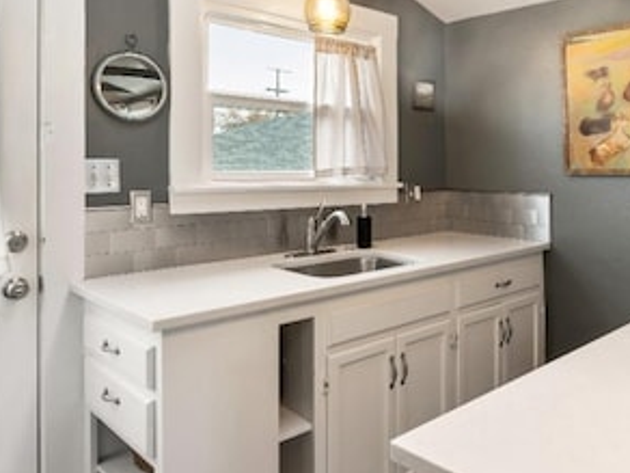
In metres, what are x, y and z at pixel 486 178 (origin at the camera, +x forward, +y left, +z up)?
(3.13, -0.98, 0.33)

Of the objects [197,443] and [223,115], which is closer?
[197,443]

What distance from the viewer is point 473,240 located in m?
3.00

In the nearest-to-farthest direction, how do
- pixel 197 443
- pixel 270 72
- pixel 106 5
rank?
pixel 197 443 < pixel 106 5 < pixel 270 72

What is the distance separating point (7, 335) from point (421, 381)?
4.62ft

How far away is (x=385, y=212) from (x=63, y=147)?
1521 mm

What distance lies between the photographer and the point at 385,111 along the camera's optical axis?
291 centimetres

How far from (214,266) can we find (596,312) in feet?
5.90

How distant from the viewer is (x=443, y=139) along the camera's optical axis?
10.9 feet

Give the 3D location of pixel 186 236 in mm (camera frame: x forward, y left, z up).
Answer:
(2459, 478, 14)

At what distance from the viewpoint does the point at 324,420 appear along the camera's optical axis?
6.68ft

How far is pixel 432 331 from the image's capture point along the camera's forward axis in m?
2.33

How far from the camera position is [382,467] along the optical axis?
7.27 feet

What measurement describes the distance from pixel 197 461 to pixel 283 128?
1.44 meters

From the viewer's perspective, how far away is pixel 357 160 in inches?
111

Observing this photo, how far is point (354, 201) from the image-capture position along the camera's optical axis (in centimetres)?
281

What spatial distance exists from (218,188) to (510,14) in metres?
1.78

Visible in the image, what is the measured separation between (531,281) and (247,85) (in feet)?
5.41

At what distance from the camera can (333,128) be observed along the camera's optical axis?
2762 millimetres

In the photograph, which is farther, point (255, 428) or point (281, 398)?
point (281, 398)

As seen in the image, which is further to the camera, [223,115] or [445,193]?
[445,193]

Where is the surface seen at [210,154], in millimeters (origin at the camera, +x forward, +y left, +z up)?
(2435, 394, 340)

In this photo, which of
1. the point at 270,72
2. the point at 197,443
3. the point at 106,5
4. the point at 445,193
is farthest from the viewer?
the point at 445,193
